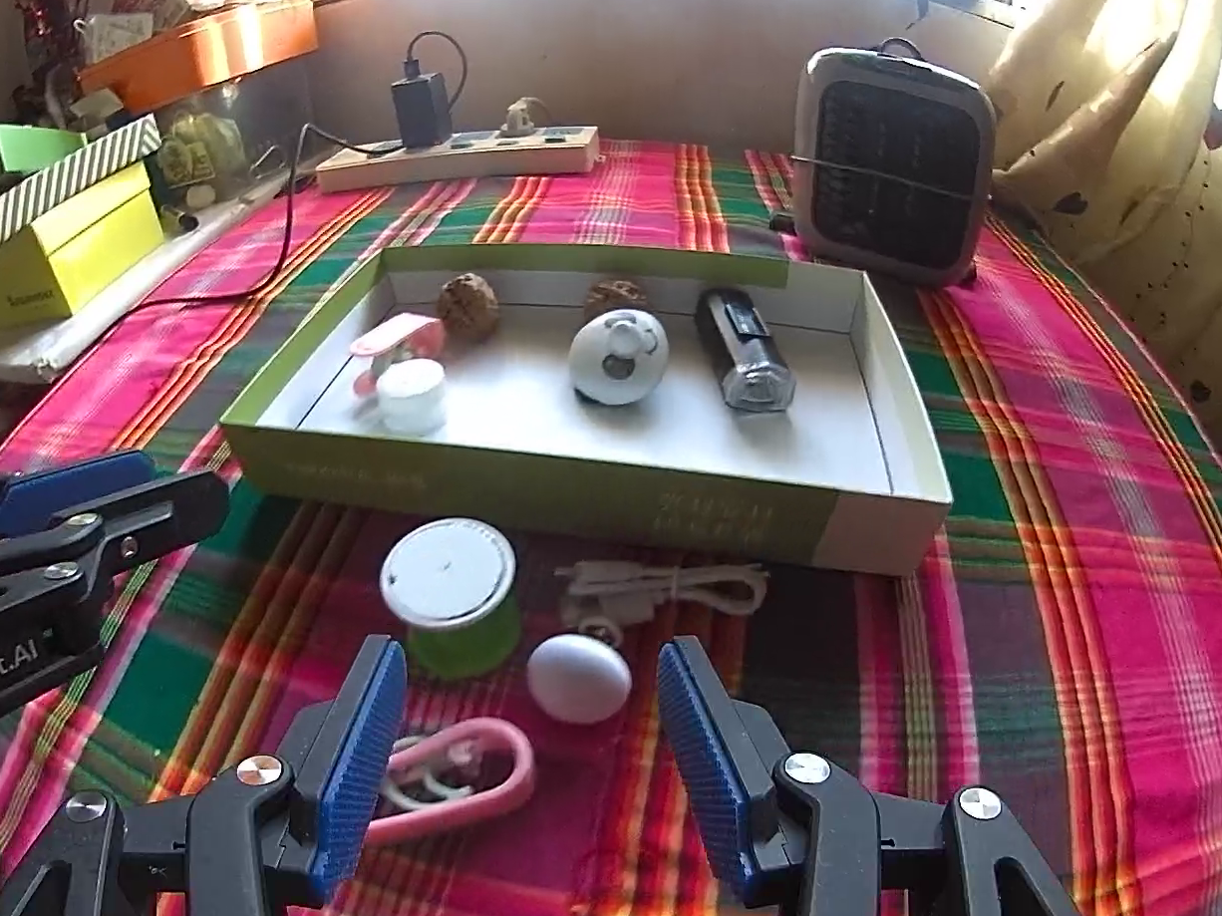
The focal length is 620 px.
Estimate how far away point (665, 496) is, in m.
0.169
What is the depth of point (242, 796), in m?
0.069
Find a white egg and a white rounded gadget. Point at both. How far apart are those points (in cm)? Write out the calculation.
White egg: at (577, 675), depth ≈ 14.3 cm
White rounded gadget: at (621, 351), depth ≈ 23.0 cm
Difference across the image ≈ 10.2 cm
Depth difference = 23.0 - 14.3 = 8.7 cm
Straight-line distance = √(difference across the image² + depth difference²) = √(10.2² + 8.7²) = 13.4 cm
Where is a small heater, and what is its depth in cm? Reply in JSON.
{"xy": [892, 136], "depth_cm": 24.3}
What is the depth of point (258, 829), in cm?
6.6
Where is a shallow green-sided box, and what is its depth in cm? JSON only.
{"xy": [627, 463], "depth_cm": 16.3}
